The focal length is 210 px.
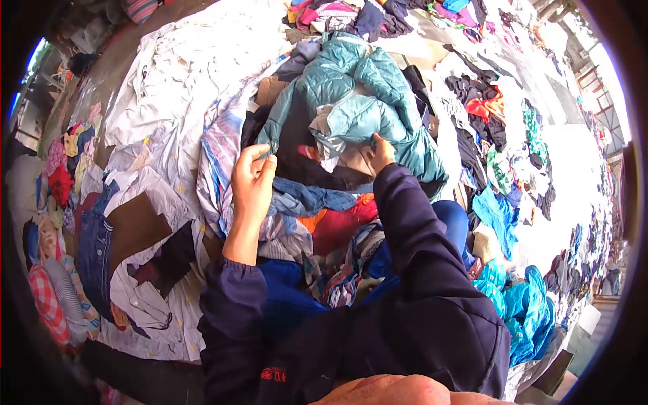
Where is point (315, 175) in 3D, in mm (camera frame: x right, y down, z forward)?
(-17, -62, 772)

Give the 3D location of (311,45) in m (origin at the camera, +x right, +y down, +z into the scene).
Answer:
(-0.042, -0.725, 0.839)

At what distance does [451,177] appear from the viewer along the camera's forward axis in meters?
0.865

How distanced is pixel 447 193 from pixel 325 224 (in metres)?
0.631

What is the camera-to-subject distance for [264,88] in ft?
2.842

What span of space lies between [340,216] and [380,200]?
0.369m

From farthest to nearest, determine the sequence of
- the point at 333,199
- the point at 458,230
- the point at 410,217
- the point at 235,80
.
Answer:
the point at 235,80 → the point at 333,199 → the point at 458,230 → the point at 410,217

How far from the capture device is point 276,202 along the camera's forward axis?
29.37 inches

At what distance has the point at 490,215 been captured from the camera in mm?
844

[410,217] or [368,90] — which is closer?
[410,217]

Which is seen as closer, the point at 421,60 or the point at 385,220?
the point at 385,220

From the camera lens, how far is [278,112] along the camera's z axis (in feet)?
2.321

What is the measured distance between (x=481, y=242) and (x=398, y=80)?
804 mm

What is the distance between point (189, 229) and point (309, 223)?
25.48 inches

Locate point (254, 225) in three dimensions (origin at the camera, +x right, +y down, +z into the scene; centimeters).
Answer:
(-10.5, 5.4, 32.0)

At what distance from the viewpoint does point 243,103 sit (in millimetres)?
810

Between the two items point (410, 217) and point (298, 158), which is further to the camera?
point (298, 158)

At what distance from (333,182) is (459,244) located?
50.3 cm

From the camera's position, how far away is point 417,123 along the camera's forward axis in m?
0.626

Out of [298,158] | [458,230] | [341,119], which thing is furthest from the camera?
[298,158]

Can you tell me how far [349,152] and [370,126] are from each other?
6.45 inches

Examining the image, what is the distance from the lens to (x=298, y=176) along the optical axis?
78.2 cm

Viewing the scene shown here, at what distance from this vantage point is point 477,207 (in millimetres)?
842
